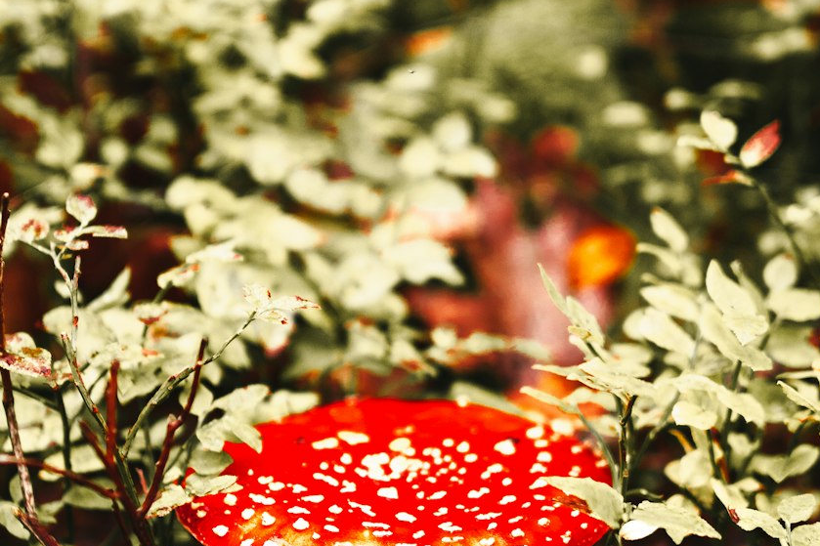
- Tell me the distance from the camera to the brown branch near [4, 371].
- ~25.1 cm
- Which is the more faraway one, the fly agaric mushroom near [404, 541] or the spot at pixel [525, 307]?
- the spot at pixel [525, 307]
- For the log: distance between the fly agaric mushroom near [404, 541] and the spot at pixel [338, 483]?
- ~2.8 cm
- how far away is the spot at pixel [338, 483] from the camera in this shot
- ~27.4 cm
